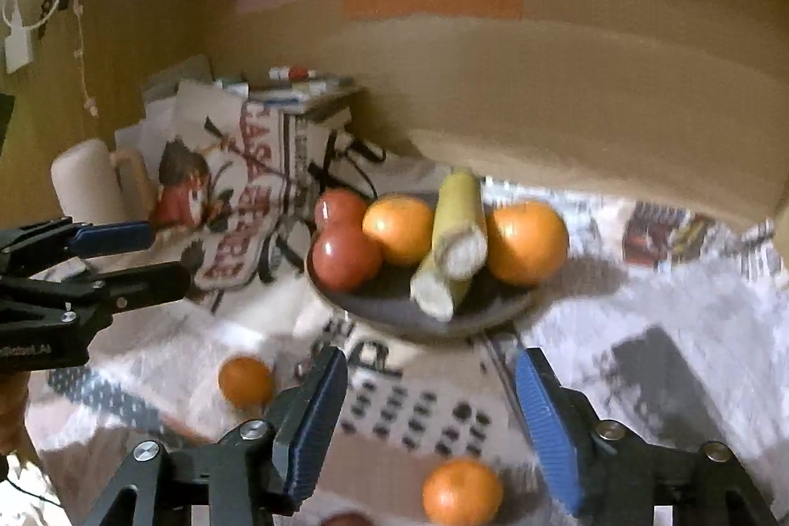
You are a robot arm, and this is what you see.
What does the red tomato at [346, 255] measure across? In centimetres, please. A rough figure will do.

5cm wide.

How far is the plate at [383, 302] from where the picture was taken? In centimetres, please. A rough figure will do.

The camera is 27cm from the plate at [383, 302].

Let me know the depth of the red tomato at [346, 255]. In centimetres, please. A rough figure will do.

26cm or so.

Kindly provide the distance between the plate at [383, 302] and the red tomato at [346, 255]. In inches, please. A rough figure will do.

About 2in, straight-line.

